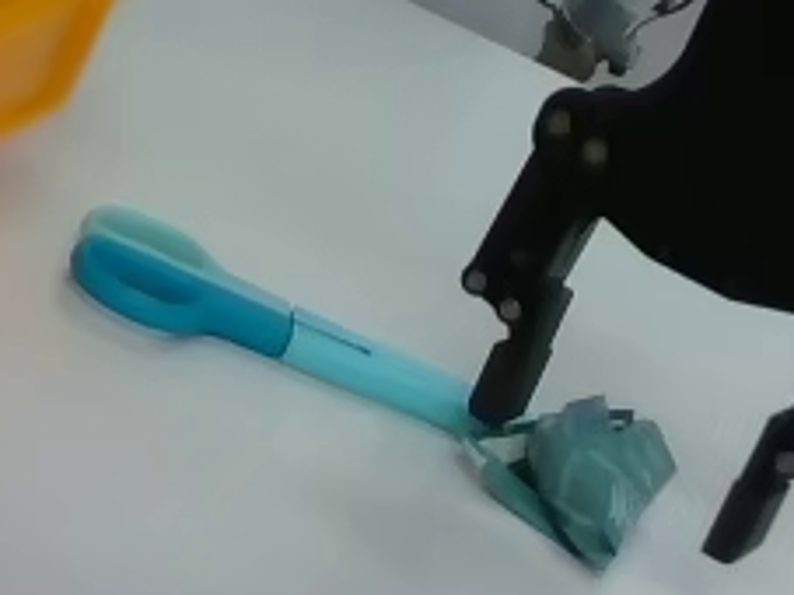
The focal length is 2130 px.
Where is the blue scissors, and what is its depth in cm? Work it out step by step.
Position in the image: (134, 264)
Edges: (76, 236), (477, 436)
Size in pixels = √((477 - 76)² + (436 - 236)²) = 448 px
Real size ≈ 10.3 cm
Depth = focal length × real size / size in pixels = 2130 × 10.3 / 448 = 49.0 cm
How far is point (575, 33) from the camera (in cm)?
198.8
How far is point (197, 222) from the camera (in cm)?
54.0
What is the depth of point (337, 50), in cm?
70.3
